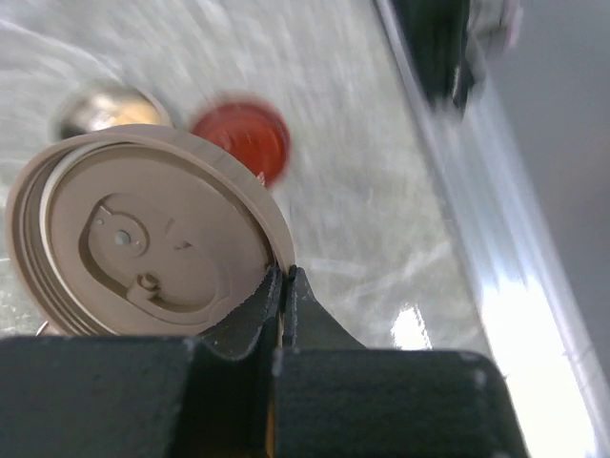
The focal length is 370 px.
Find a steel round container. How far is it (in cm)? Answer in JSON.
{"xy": [109, 104], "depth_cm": 38.8}
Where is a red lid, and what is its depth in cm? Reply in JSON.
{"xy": [246, 128], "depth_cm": 42.1}
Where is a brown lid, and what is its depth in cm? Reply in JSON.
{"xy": [143, 231], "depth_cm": 14.9}
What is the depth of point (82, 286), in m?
0.167
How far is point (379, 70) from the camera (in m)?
0.441
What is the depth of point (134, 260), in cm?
16.0
